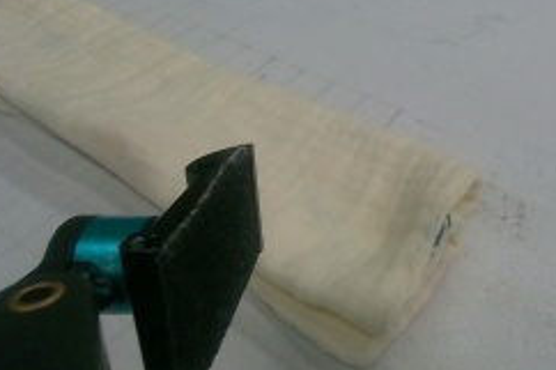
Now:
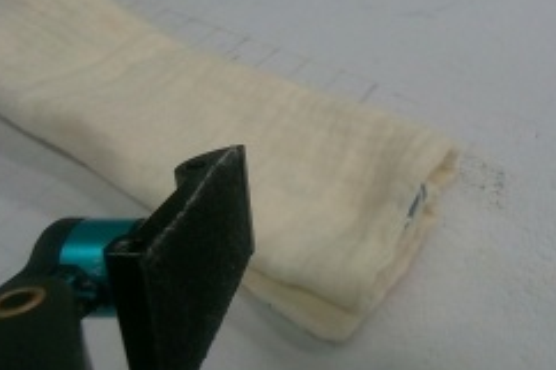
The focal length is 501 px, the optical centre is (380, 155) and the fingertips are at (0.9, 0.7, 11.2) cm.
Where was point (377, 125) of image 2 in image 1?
[404, 151]
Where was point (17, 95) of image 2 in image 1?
[59, 103]
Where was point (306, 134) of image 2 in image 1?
[333, 157]
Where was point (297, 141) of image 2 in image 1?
[324, 163]
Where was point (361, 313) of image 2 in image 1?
[385, 339]
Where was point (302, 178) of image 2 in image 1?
[328, 200]
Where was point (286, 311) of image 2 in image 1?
[310, 333]
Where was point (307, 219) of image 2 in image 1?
[334, 242]
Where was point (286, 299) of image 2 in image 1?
[310, 321]
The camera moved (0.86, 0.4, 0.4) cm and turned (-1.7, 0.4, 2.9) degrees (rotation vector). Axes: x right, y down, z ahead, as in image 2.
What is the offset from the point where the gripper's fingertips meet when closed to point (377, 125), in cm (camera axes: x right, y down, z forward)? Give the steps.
Same point in image 1: (404, 151)
Lens distortion: small
Corrected for the turn = (404, 151) rotated by (1.7, -0.4, -2.9) degrees = (400, 135)
Disparity in x = 400 - 377 = 23 px
Pixels from centre = 400 - 380 = 20 px
Depth = (focal length × move right - pixels from centre × move ahead) / disparity = (501 × 0.86 - 20 × 0.4) / 23 = (430.86 - 8) / 23 = 422.86 / 23 = 18.4 cm
Right of the camera = (x - centre x) × depth / focal length = (377 - 380) × 18.4 / 501 = -0.1 cm
Down from the camera = (y - centre y) × depth / focal length = (125 - 155) × 18.4 / 501 = -1.1 cm
Offset = (right, down, depth) - fingertips = (-0.1, -1.1, 18.4) - (0.9, 0.7, 11.2) = (-1.0, -1.8, 7.2) cm
If I closed now, would that point be between the fingertips? no
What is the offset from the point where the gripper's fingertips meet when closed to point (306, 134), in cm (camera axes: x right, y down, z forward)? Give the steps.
Same point in image 1: (333, 157)
Lens distortion: small
Corrected for the turn = (333, 157) rotated by (1.7, -0.4, -2.9) degrees = (329, 145)
Disparity in x = 329 - 306 = 23 px
Pixels from centre = 329 - 380 = -51 px
Depth = (focal length × move right - pixels from centre × move ahead) / disparity = (501 × 0.86 - (-51) × 0.4) / 23 = (430.86 - (-20.4)) / 23 = 451.26 / 23 = 19.6 cm
Right of the camera = (x - centre x) × depth / focal length = (306 - 380) × 19.6 / 501 = -2.9 cm
Down from the camera = (y - centre y) × depth / focal length = (134 - 155) × 19.6 / 501 = -0.8 cm
Offset = (right, down, depth) - fingertips = (-2.9, -0.8, 19.6) - (0.9, 0.7, 11.2) = (-3.8, -1.5, 8.4) cm
If I closed now, would that point be between the fingertips? no
